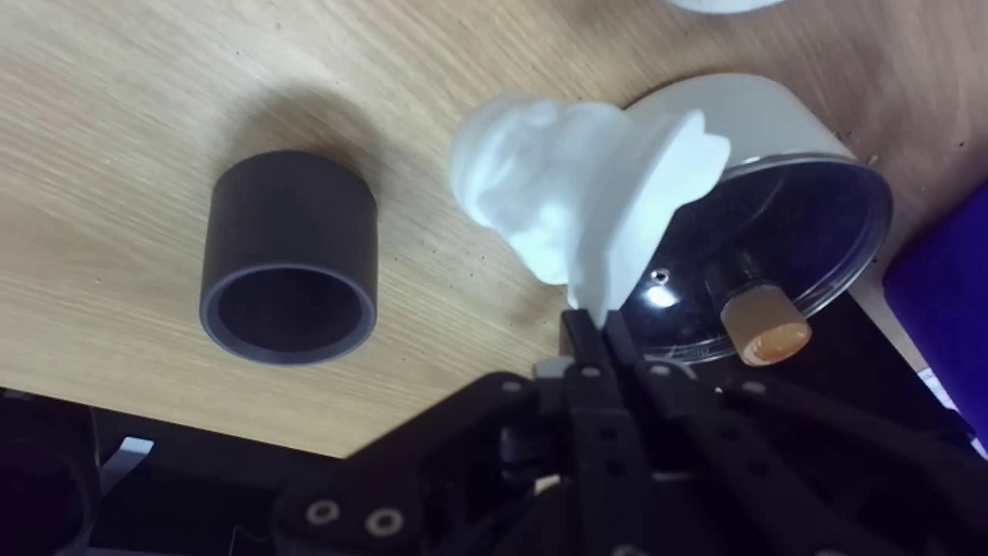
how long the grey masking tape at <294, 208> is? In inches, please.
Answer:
4.6 in.
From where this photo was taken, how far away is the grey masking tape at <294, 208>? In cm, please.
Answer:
28.1 cm.
